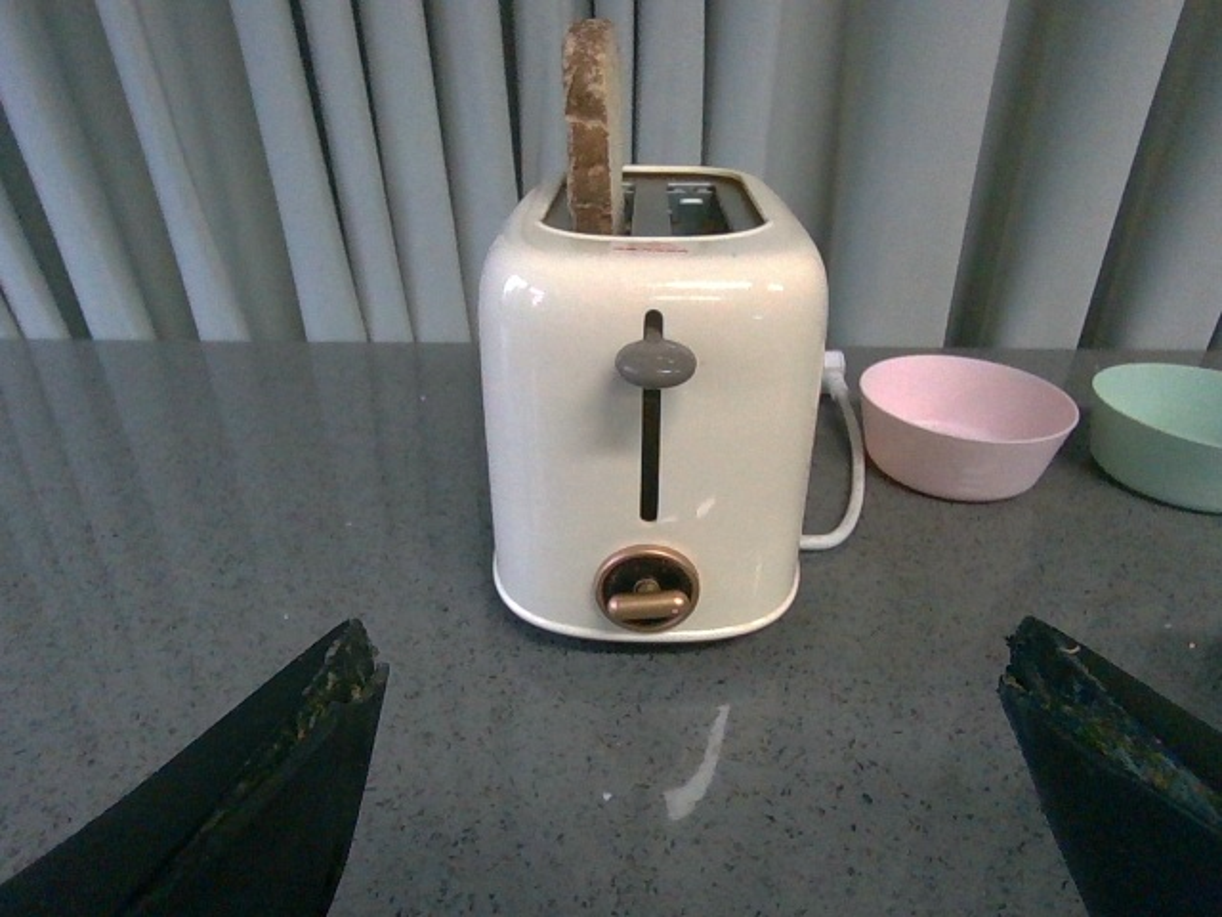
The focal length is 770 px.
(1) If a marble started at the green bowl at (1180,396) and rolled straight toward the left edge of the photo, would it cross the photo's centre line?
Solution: yes
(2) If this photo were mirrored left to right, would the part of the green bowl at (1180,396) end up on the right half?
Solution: no
